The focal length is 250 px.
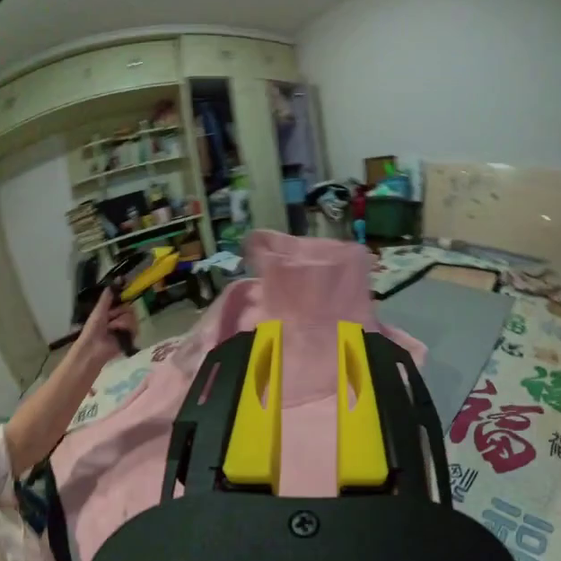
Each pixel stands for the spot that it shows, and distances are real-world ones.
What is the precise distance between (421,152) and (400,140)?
0.283m

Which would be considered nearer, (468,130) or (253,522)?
(253,522)

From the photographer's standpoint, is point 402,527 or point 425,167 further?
point 425,167

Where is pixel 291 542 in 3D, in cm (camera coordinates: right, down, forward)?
(0.1, 5.1, 3.2)

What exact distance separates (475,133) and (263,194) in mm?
2520

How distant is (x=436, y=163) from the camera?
2.022 metres

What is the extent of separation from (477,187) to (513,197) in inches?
13.55

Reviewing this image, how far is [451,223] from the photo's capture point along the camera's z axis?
79.07 inches

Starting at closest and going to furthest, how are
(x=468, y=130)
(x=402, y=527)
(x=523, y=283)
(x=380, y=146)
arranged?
1. (x=402, y=527)
2. (x=523, y=283)
3. (x=468, y=130)
4. (x=380, y=146)

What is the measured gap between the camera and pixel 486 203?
1671mm

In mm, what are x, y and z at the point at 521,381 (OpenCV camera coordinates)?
(721, 268, 485)

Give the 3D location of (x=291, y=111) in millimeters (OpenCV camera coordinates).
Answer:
(97, -2475, 3322)

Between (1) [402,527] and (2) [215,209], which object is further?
(2) [215,209]

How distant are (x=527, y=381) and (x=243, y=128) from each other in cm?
353.8

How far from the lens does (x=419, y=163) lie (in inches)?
85.68

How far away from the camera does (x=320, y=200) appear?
2.853m

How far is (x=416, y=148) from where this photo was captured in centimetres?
216.8

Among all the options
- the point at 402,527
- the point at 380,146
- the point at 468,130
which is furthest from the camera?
the point at 380,146

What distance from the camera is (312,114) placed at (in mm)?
3188

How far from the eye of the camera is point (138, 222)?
2817 mm

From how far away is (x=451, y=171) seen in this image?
1.903 m

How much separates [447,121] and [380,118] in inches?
31.99

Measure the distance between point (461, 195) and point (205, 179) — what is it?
9.392 feet
